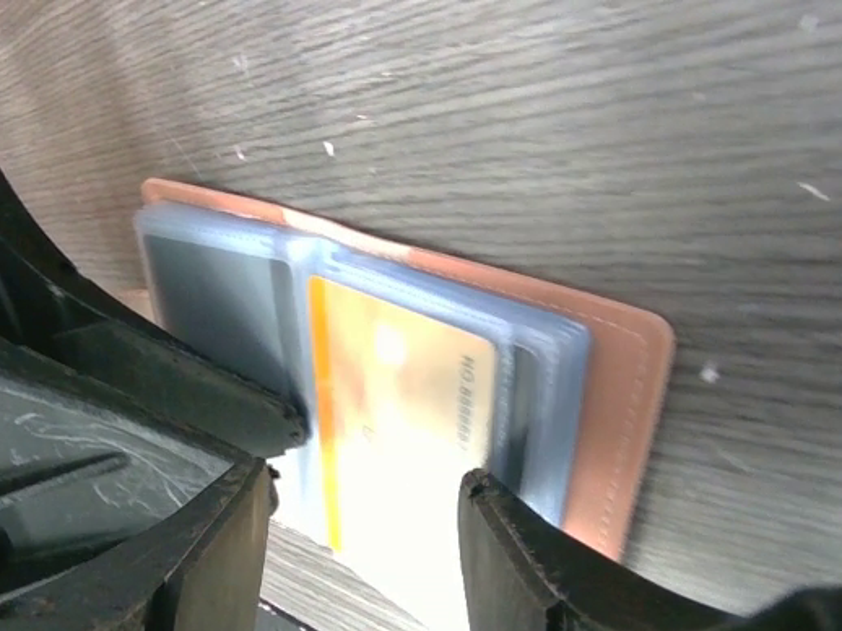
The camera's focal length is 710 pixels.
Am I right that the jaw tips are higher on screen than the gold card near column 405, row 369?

No.

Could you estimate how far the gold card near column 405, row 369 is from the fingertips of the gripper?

2.7 centimetres away.

